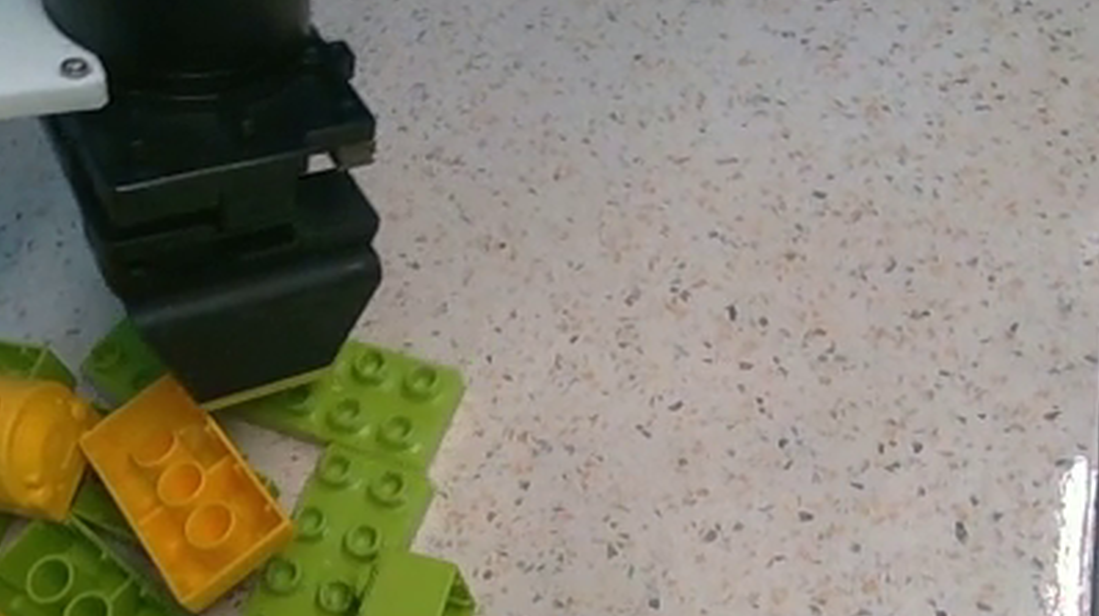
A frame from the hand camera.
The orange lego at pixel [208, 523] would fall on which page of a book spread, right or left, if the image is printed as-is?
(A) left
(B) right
A
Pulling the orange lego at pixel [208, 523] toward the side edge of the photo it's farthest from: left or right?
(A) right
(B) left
A
